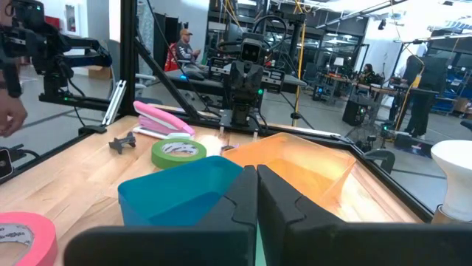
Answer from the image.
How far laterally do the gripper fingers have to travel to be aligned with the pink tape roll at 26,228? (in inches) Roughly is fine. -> That's 10 in left.
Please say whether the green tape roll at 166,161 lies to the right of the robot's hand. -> No.
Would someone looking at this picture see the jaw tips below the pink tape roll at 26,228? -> No.
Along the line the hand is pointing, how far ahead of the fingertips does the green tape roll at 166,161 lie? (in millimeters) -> About 332 mm along the axis.
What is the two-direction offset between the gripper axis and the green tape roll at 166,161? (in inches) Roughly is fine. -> Shift 6 in left and 6 in down.
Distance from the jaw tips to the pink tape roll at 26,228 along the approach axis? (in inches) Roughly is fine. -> Looks like 5 in.
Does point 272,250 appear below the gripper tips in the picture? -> Yes.
